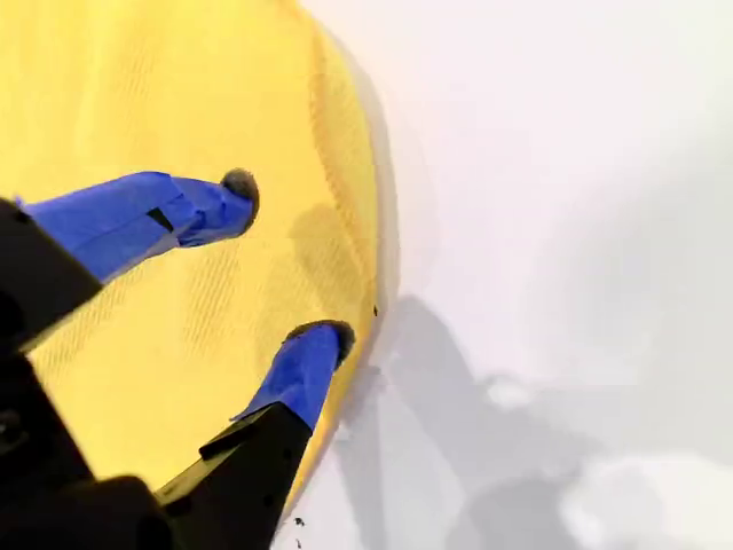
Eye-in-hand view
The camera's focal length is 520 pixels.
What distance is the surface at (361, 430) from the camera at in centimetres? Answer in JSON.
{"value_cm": 19.3}

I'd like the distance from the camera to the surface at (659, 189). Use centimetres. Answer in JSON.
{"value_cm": 14.9}

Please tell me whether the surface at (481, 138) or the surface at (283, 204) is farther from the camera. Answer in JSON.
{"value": "surface at (283, 204)"}

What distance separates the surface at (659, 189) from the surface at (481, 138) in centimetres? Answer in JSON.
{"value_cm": 5.4}

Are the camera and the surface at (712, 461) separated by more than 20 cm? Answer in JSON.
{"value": false}

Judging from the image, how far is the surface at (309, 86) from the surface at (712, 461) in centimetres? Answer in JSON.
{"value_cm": 17.2}

